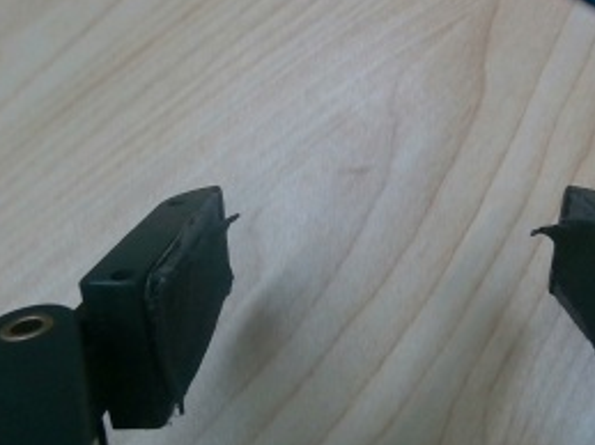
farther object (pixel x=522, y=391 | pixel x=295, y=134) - Pixel x=295, y=134
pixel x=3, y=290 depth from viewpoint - 12.8 cm
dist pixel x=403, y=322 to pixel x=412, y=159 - 4.4 cm
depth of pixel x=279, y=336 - 11.5 cm
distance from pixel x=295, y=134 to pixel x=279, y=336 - 5.5 cm
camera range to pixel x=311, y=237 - 12.4 cm
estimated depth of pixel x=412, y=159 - 13.0 cm
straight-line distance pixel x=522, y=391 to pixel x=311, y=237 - 6.0 cm
